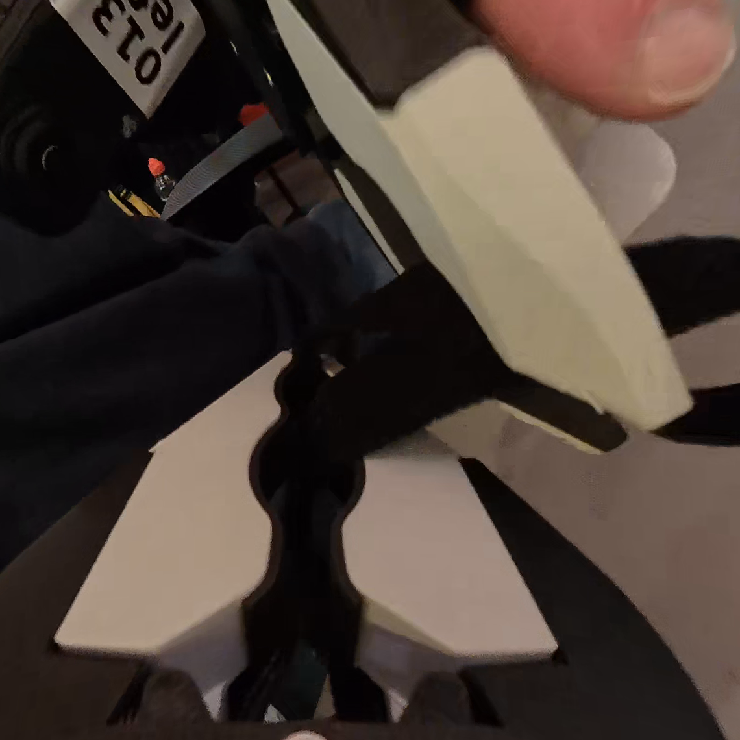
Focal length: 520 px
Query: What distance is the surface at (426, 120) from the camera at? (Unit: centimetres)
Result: 7.1 cm
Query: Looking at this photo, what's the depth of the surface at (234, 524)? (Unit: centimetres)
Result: 7.7 cm
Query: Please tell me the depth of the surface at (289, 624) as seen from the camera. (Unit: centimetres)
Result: 23.3 cm
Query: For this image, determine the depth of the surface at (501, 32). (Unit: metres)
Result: 0.079 m
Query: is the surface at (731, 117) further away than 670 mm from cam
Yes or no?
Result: no
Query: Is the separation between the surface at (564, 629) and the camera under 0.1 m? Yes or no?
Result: yes
